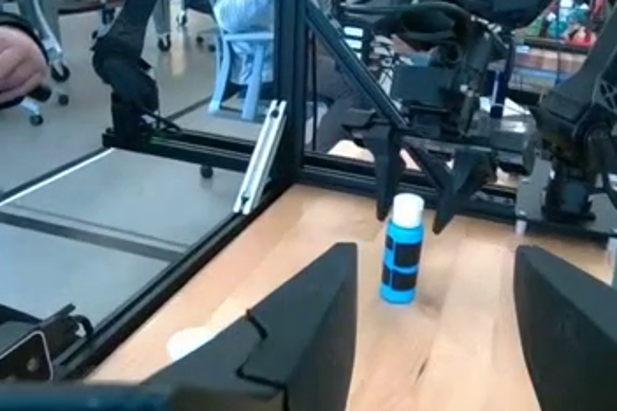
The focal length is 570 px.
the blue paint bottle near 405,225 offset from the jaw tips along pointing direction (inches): 14
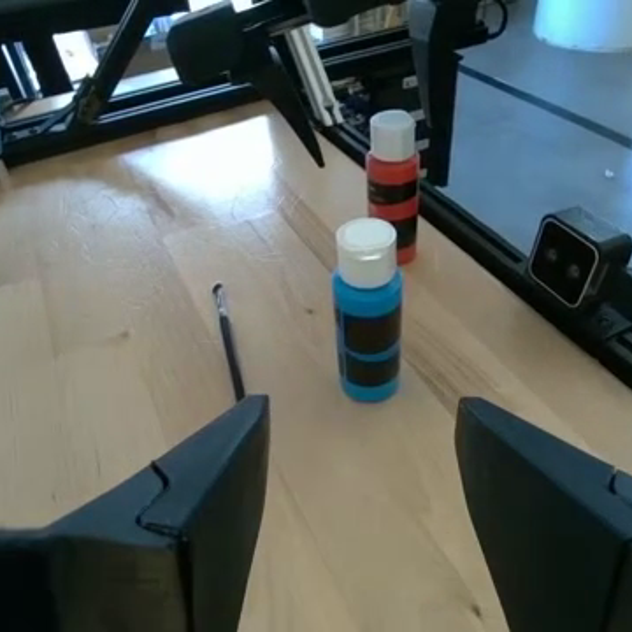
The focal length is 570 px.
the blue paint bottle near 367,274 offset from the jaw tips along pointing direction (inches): 6
